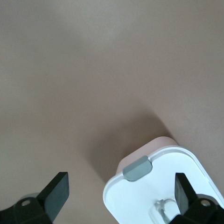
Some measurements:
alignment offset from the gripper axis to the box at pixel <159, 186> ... 7 cm right / 12 cm down
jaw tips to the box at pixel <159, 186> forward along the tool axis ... 23 cm
